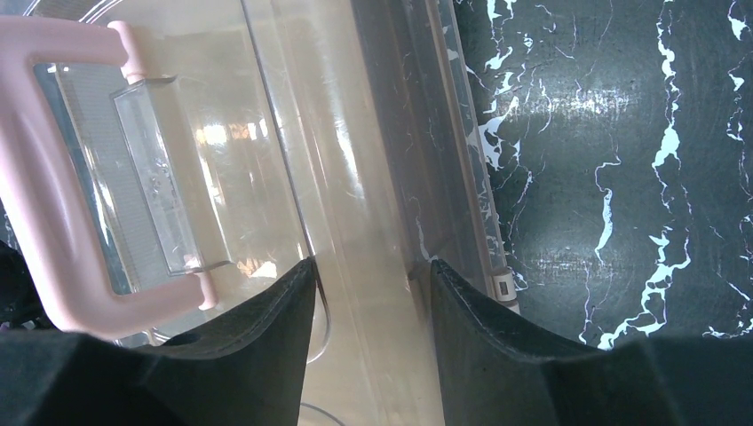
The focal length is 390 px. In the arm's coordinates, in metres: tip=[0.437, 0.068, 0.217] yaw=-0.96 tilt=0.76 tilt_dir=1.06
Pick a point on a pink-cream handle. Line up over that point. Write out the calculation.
Pink-cream handle: at (40, 190)
Where the gripper would land: (372, 266)
Offset right in the image ≈ -0.097 m
Offset up in the image ≈ 0.032 m
Image right, in the arm's axes = (cos(yaw), sin(yaw)) = (cos(-0.96), sin(-0.96)) = (0.574, -0.819)
Image up, in the arm's axes = (-sin(yaw), cos(yaw)) = (0.819, 0.574)
Move = offset right × image right + offset up × image up = -0.097 × (0.574, -0.819) + 0.032 × (0.819, 0.574) = (-0.029, 0.098) m
New position = tip + move = (0.437, 0.068) + (-0.029, 0.098) = (0.408, 0.166) m
Length of the move = √((-0.029)² + 0.098²) = 0.102 m
Already lined up (within 0.02 m)? 0.102 ≥ 0.02, so no
